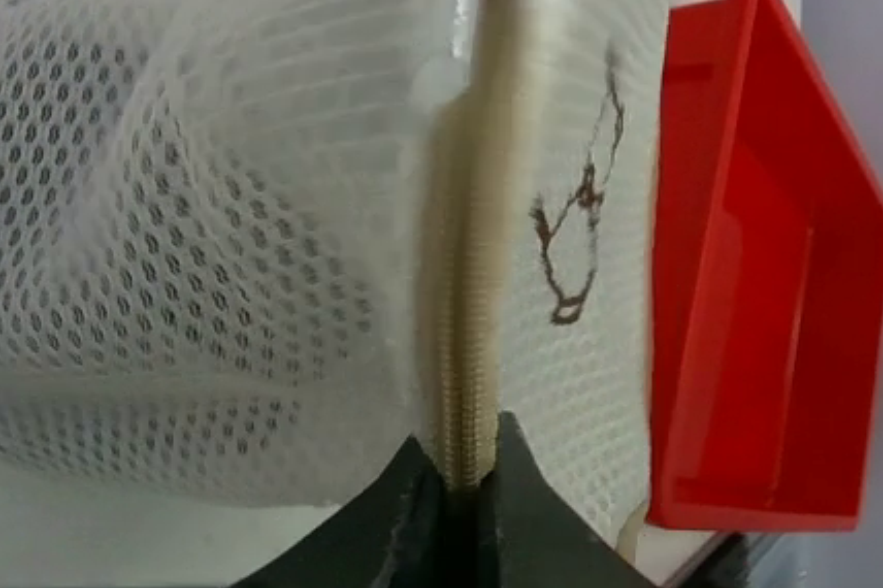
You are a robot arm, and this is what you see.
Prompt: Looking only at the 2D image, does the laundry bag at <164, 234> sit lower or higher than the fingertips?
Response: Higher

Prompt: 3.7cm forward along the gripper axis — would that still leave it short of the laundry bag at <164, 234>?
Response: No

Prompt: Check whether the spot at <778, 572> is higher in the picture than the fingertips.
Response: No

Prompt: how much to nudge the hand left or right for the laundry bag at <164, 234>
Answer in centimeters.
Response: 5.6cm to the left

